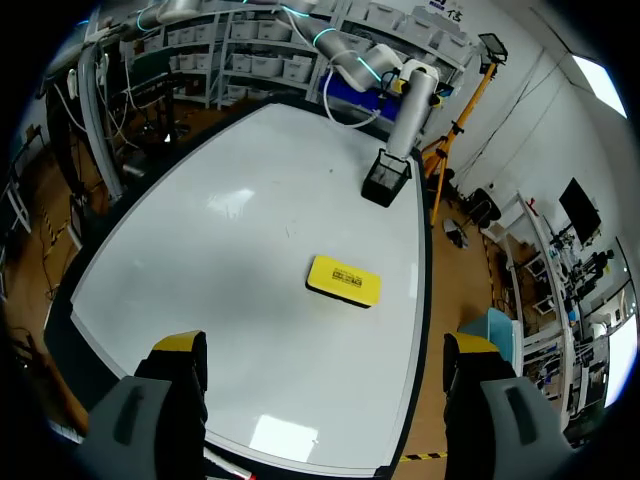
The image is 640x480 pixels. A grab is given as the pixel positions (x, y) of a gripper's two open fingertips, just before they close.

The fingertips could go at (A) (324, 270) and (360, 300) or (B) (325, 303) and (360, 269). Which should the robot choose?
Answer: B

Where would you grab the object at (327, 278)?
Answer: [[338, 311], [347, 262]]

